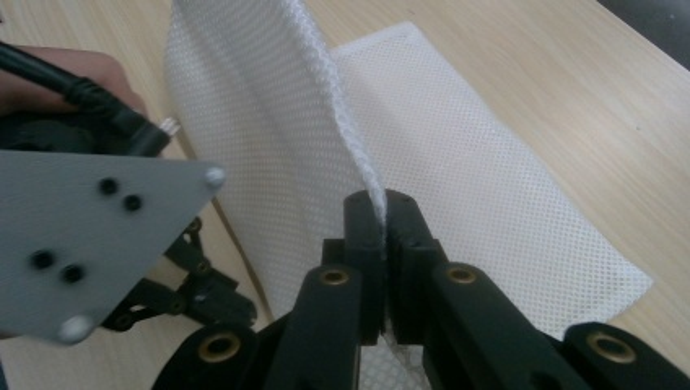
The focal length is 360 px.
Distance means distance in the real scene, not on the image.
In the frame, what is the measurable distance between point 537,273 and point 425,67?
0.638 ft

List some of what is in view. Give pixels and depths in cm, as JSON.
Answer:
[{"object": "cloth", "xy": [489, 187], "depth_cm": 26.8}]

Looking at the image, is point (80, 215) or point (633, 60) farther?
point (633, 60)

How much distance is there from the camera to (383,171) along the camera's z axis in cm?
26.9

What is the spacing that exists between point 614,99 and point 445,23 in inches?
6.60

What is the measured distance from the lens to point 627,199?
271 mm

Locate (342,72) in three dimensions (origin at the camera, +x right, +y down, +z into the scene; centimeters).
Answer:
(-0.2, -10.7, 30.9)

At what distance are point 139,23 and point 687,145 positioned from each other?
1.601ft

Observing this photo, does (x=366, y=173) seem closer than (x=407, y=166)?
Yes

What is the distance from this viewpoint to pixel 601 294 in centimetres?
23.8

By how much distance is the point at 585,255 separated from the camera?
0.819 ft

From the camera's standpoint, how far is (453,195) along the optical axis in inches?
10.37

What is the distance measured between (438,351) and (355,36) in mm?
317

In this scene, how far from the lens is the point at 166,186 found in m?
0.111

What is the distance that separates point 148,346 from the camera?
0.692ft

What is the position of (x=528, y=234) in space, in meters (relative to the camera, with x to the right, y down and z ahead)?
(0.132, 0.029, 0.253)

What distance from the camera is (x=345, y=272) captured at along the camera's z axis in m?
0.071

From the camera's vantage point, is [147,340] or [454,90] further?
[454,90]
